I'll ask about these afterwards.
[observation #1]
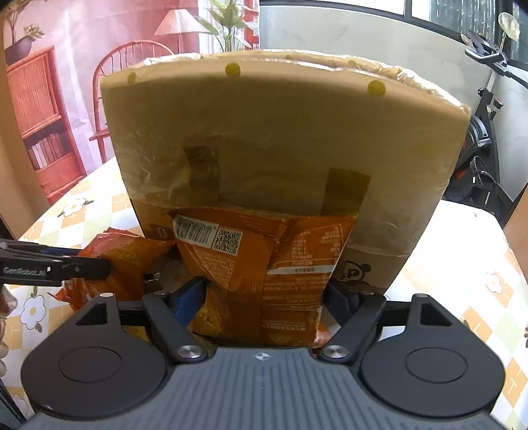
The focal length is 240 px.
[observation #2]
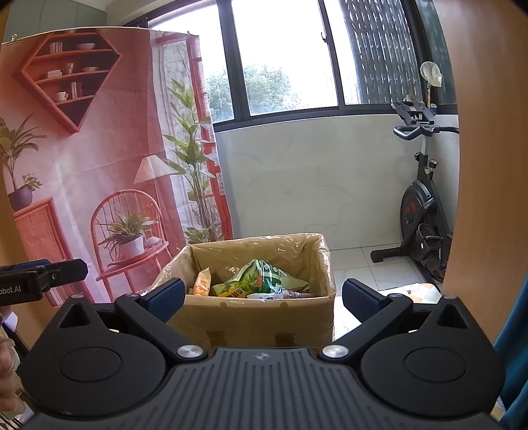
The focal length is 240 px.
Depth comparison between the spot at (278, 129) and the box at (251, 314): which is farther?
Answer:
The farther one is the spot at (278, 129).
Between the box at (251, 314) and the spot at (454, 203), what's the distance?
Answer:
I'd say 1503 millimeters.
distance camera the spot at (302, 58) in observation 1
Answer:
About 277 millimeters.
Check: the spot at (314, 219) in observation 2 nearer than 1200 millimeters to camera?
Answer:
No
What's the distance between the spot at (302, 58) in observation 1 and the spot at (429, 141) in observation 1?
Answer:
Best guess: 227 millimeters.
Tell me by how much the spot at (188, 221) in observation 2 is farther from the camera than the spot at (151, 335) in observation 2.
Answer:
That's about 1334 millimeters.
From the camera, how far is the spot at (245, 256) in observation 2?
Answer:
Close to 521 millimeters.
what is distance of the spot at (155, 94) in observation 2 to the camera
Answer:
Roughly 1134 millimeters.
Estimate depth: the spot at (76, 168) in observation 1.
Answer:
I'd say 784 millimeters.
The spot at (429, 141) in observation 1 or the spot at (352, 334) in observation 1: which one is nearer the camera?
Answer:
Looks like the spot at (352, 334) in observation 1.
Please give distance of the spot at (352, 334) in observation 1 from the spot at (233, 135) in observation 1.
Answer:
Around 144 millimeters.
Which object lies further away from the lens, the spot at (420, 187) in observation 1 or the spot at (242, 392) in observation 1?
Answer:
The spot at (420, 187) in observation 1 is the more distant one.
